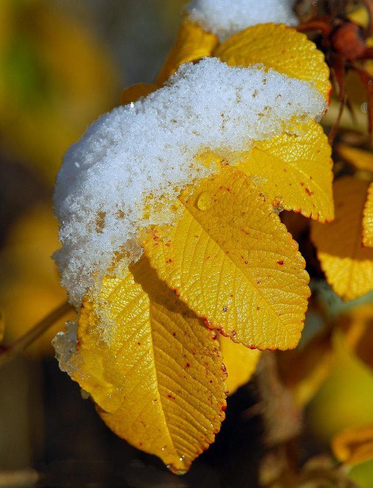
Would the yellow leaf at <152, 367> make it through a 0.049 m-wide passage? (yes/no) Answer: Yes
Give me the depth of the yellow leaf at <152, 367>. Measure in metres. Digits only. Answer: 0.118
